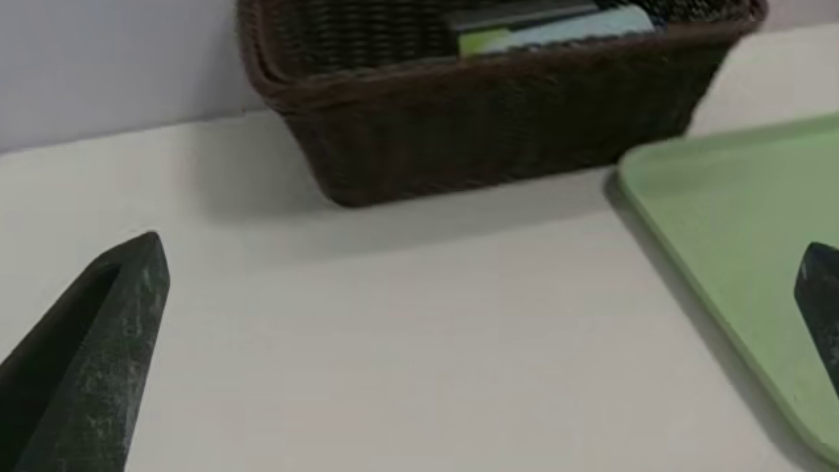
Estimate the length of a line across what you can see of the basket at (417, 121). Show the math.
Physical size ~ 27.4 cm
Edges: (260, 94), (764, 14)
Size in pixels = sqrt((764 - 260)**2 + (94 - 14)**2) = 510 px
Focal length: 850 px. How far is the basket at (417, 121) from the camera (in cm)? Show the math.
Distance = focal length * physical size / size in pixels = 850 * 27.4 / 510 = 45.7 cm
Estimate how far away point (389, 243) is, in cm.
49.3
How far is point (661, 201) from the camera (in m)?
0.496
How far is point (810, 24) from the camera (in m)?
0.681
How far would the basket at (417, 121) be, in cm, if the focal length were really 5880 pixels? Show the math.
Distance = focal length * physical size / size in pixels = 5880 * 27.4 / 510 = 315.9 cm
